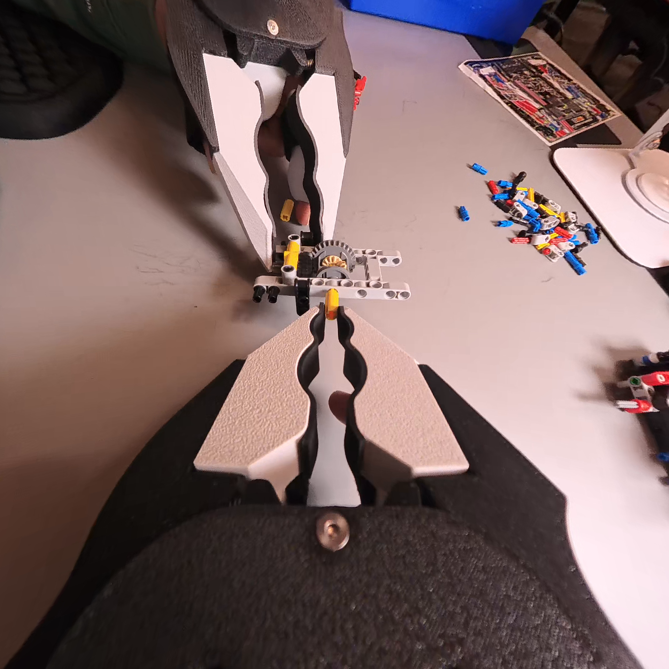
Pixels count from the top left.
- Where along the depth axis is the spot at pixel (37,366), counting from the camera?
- Seen from the camera, the spot at pixel (37,366) lies at a depth of 14.3 cm.
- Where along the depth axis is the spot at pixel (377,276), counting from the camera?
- Seen from the camera, the spot at pixel (377,276) lies at a depth of 15.9 cm.
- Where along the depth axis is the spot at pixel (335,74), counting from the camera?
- Seen from the camera, the spot at pixel (335,74) lies at a depth of 15.9 cm.
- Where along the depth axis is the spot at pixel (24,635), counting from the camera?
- Seen from the camera, the spot at pixel (24,635) lies at a depth of 10.6 cm.
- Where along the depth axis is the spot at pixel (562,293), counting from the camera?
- Seen from the camera, the spot at pixel (562,293) lies at a depth of 23.5 cm.
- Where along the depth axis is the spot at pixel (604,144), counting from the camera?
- Seen from the camera, the spot at pixel (604,144) lies at a depth of 35.7 cm.
